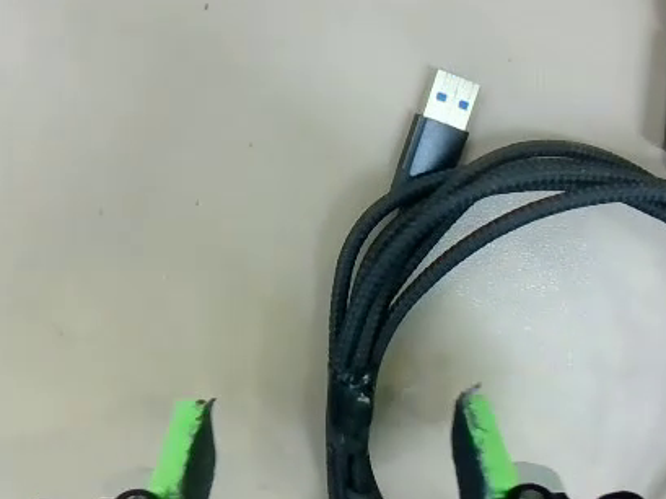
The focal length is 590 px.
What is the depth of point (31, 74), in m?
0.140
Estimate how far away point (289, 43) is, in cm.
14.0
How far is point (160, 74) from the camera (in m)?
0.141
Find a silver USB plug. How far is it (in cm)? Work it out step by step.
Location: (451, 110)
Endpoints: (429, 92), (471, 107)
Size in the image = √((471 - 429)² + (107 - 92)²) = 45 px
True size ≈ 1.1 cm
Distance = focal length × true size / size in the image = 590 × 1.1 / 45 = 14.4 cm
